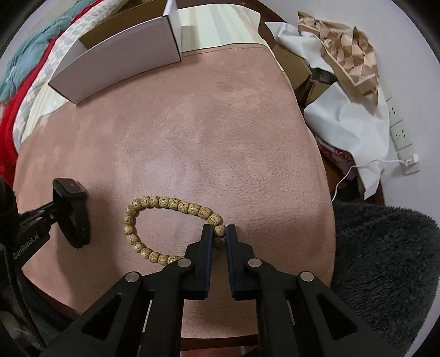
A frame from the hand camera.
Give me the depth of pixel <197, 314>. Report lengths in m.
0.121 meters
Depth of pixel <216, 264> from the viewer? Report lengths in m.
0.128 meters
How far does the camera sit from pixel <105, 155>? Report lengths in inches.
5.9 inches
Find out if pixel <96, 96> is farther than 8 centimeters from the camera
yes
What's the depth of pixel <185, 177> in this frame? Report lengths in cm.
14.0 centimeters
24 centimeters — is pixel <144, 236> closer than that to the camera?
yes
